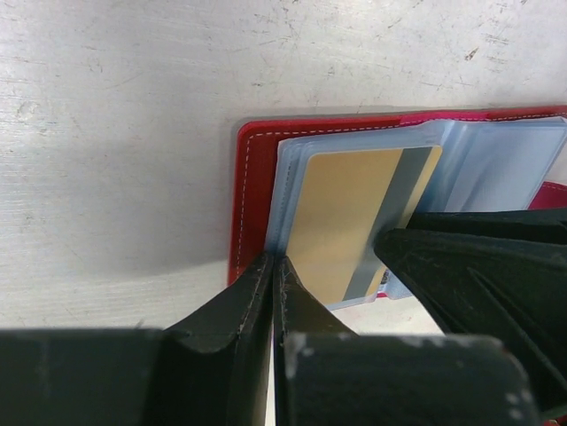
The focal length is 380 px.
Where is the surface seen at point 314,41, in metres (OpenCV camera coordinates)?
(0.009, -0.050, 0.112)

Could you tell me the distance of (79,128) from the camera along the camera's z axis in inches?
4.04

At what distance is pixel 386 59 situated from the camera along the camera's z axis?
12.4 cm

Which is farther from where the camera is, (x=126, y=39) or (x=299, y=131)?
(x=299, y=131)

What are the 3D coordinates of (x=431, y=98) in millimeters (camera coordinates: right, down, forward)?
(55, -42, 140)

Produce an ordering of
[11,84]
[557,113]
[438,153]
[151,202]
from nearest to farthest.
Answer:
[11,84]
[151,202]
[438,153]
[557,113]

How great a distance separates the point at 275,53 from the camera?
11.0 cm

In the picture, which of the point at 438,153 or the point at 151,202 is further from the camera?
the point at 438,153

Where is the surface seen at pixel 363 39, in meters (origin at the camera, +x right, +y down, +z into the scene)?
(0.025, -0.053, 0.117)

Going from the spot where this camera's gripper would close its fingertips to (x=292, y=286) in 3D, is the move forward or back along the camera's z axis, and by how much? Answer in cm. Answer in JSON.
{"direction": "back", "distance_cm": 4.3}

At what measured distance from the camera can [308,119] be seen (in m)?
0.127

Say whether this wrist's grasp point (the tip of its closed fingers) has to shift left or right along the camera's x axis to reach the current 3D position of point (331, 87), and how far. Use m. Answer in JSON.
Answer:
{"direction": "right", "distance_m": 0.019}

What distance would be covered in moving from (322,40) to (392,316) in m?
0.172

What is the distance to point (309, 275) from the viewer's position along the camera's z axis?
0.163 metres

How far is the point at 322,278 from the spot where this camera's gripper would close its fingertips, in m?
0.029

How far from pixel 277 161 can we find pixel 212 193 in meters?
0.025

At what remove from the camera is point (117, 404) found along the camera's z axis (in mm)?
29

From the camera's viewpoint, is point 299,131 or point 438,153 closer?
point 299,131

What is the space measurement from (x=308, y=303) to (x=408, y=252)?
0.226 ft

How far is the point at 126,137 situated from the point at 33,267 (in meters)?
0.055

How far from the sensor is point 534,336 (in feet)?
0.391

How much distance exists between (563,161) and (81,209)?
0.224 meters

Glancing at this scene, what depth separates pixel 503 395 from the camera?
29mm

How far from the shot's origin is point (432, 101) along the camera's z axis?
0.142m

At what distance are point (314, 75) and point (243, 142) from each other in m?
0.030

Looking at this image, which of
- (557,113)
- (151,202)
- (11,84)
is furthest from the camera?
(557,113)

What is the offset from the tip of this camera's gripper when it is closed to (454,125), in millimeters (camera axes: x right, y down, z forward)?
(71, -53, 0)
